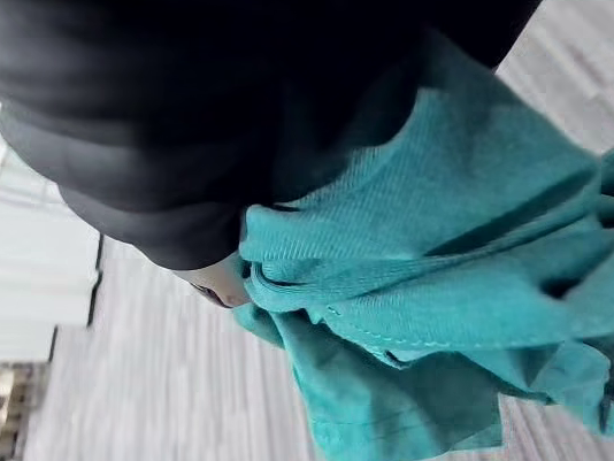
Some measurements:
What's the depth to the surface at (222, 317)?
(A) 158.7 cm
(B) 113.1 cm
A
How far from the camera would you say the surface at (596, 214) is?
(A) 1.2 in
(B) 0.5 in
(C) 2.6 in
C
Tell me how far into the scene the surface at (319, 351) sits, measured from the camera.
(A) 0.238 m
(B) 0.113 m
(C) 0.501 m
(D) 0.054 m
B
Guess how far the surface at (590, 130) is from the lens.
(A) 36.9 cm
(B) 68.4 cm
B
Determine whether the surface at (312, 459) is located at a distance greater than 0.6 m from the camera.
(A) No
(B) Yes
B
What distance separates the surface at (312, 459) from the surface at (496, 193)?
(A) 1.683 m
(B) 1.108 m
B
